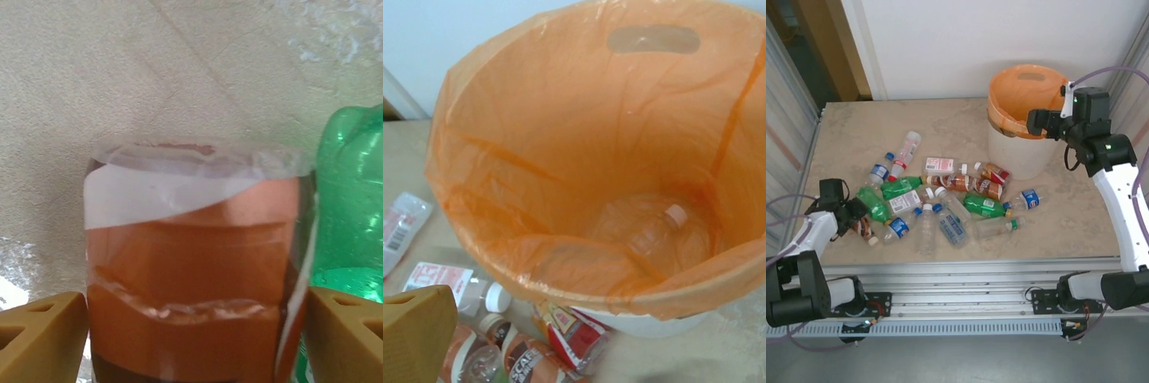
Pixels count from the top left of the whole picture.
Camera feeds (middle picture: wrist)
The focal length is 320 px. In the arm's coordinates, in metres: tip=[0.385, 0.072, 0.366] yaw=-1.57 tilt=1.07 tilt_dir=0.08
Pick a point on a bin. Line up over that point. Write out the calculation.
Bin: pixel (721, 281)
Going straight down, the gripper lands at: (658, 377)
Gap right in the picture ≈ 0.040 m
Gap up in the picture ≈ 0.021 m
Picture right, in the arm's axes = (cos(yaw), sin(yaw)) = (cos(-1.57), sin(-1.57)) = (0.001, -1.000)
Picture up, in the arm's axes = (-sin(yaw), cos(yaw)) = (1.000, 0.001)
Move = gap right * picture right + gap up * picture up = 0.040 * (0.001, -1.000) + 0.021 * (1.000, 0.001) = (0.021, -0.040) m
Target = tip + move = (0.385, 0.072) + (0.021, -0.040) = (0.406, 0.032) m
Distance to move = sqrt(0.021^2 + (-0.040)^2) = 0.045 m
Lined up before the move (within 0.02 m)? 0.045 >= 0.02, so no
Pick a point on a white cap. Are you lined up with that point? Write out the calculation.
White cap: pixel (676, 214)
Going straight down, the gripper lands at: (658, 377)
Gap right in the picture ≈ 0.040 m
Gap up in the picture ≈ 0.193 m
Picture right, in the arm's axes = (cos(yaw), sin(yaw)) = (cos(-1.57), sin(-1.57)) = (0.001, -1.000)
Picture up, in the arm's axes = (-sin(yaw), cos(yaw)) = (1.000, 0.001)
Move = gap right * picture right + gap up * picture up = 0.040 * (0.001, -1.000) + 0.193 * (1.000, 0.001) = (0.193, -0.040) m
Target = tip + move = (0.385, 0.072) + (0.193, -0.040) = (0.578, 0.032) m
Distance to move = sqrt(0.193^2 + (-0.040)^2) = 0.197 m
Lined up (within 0.02 m)? 0.197 >= 0.02, so no
